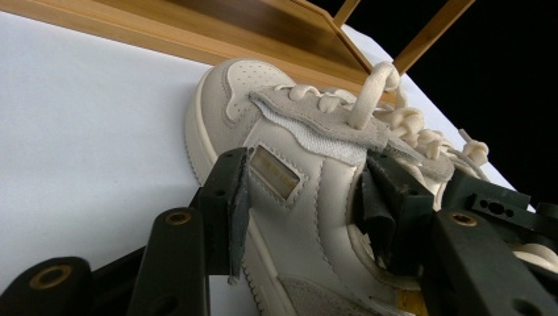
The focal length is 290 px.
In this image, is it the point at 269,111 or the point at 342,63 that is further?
the point at 342,63

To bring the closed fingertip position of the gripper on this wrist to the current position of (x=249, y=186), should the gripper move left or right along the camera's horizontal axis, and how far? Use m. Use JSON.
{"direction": "left", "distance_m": 0.020}

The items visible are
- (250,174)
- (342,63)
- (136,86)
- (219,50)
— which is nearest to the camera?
(250,174)

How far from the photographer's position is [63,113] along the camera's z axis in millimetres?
121

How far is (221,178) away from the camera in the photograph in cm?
8.0

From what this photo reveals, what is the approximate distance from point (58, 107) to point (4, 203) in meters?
0.05

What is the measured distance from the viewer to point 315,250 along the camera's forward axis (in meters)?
0.08

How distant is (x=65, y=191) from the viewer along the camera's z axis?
0.10 m

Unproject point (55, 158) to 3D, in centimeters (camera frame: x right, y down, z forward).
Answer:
(-8.5, 0.0, 10.8)

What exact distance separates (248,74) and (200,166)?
5.4cm

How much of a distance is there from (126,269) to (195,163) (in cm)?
6.9

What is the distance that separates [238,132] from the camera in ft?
0.36

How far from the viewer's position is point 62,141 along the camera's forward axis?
0.11 metres

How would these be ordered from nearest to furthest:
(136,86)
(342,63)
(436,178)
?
(436,178), (136,86), (342,63)

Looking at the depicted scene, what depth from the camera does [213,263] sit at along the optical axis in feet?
0.24

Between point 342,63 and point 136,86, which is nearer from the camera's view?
point 136,86

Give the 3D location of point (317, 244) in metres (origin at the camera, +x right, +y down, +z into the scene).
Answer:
(0.011, 0.025, 0.083)

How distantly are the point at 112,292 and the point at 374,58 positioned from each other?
49.0 centimetres

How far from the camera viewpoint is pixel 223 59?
0.21 meters

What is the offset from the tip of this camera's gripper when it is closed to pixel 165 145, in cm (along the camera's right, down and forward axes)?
(-6.5, -1.4, 2.5)

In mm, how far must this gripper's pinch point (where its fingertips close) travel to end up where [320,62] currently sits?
228

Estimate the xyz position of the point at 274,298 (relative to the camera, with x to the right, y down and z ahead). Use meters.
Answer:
(-0.002, 0.044, 0.090)

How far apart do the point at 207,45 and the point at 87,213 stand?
142 mm

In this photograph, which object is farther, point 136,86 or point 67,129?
point 136,86

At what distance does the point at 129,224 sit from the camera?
0.351 feet

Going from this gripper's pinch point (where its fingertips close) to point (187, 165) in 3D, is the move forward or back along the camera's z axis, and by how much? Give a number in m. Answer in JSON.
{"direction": "forward", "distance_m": 0.020}

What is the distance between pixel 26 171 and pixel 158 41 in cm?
11.2
